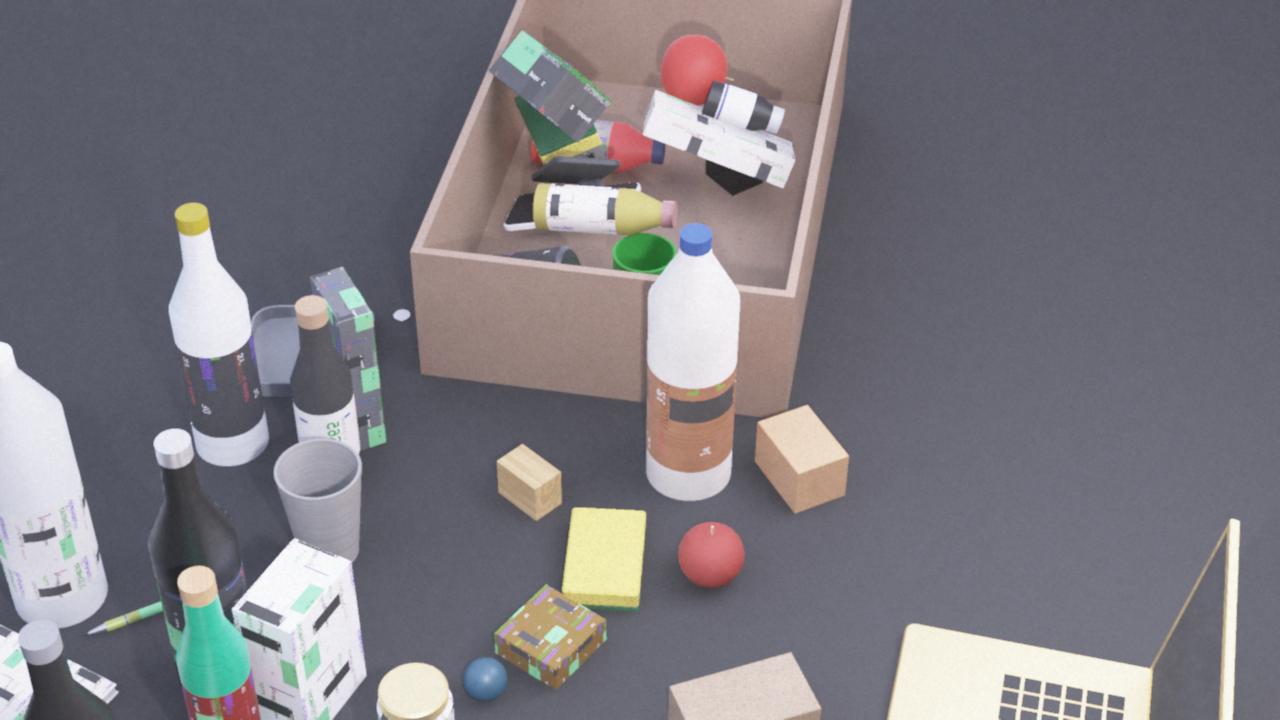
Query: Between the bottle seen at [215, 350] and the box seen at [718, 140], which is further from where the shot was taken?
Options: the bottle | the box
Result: the box
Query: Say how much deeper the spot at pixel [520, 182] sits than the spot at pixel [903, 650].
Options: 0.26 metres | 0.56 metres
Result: 0.56 metres
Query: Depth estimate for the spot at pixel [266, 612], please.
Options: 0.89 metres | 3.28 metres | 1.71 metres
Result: 1.71 metres
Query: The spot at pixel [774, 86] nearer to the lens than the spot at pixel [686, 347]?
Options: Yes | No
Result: No
